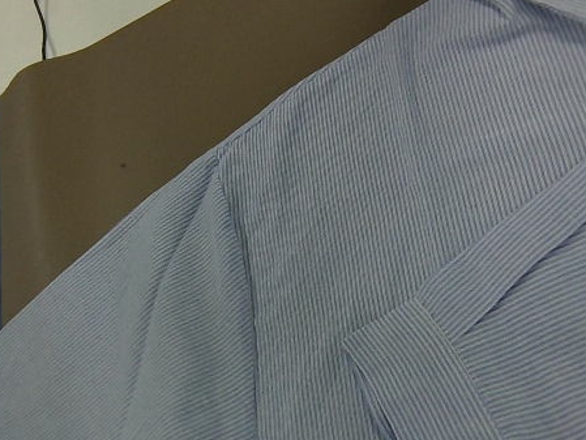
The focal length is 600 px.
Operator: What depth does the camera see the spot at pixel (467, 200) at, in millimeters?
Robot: 305 millimeters.
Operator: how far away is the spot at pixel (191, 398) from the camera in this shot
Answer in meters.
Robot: 0.339 meters.
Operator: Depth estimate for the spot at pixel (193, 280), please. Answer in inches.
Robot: 14.3 inches.
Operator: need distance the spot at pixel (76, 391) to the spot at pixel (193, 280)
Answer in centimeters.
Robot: 10.5 centimeters.
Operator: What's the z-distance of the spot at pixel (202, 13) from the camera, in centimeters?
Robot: 42.9 centimeters.
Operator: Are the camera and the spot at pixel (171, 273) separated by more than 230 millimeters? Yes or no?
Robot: Yes.
